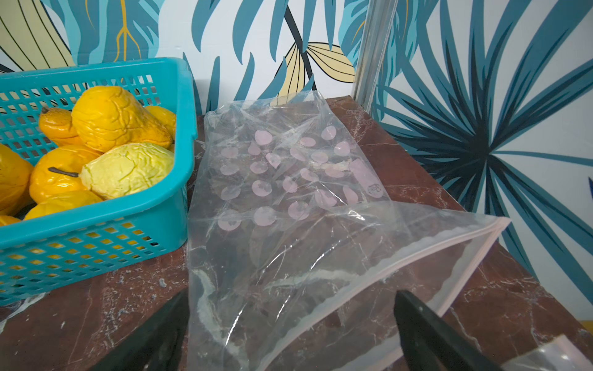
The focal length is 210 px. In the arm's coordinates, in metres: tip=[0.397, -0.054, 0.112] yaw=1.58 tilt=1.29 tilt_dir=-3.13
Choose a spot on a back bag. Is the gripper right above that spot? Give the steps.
Back bag: at (289, 180)
Going straight down, the gripper lands at: (290, 352)
Gap right in the picture ≈ -0.004 m
Gap up in the picture ≈ 0.174 m
Picture right, in the arm's axes = (cos(yaw), sin(yaw)) = (cos(1.58), sin(1.58)) = (-0.009, 1.000)
Picture up, in the arm's axes = (-sin(yaw), cos(yaw)) = (-1.000, -0.009)
Move = gap right × picture right + gap up × picture up = -0.004 × (-0.009, 1.000) + 0.174 × (-1.000, -0.009) = (-0.174, -0.006) m
New position = tip + move = (0.397, -0.054) + (-0.174, -0.006) = (0.223, -0.060) m
Distance to move = √((-0.174)² + (-0.006)²) = 0.174 m
Lined up (within 0.02 m)? 0.174 ≥ 0.02, so no
